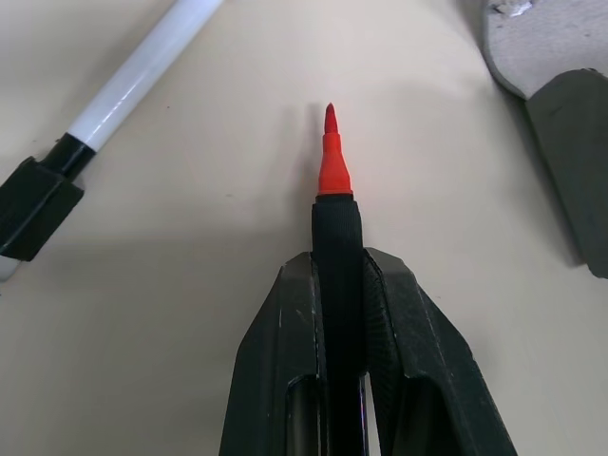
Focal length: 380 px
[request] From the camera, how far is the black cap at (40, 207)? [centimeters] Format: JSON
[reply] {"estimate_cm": 9.1}
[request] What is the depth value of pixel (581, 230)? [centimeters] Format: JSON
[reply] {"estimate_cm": 10.1}
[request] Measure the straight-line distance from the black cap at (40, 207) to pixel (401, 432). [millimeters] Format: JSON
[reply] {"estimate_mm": 95}
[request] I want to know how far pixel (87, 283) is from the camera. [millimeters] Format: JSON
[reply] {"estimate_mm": 94}
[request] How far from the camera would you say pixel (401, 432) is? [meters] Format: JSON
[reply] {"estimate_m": 0.065}
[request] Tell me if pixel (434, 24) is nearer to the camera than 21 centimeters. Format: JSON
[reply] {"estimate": true}
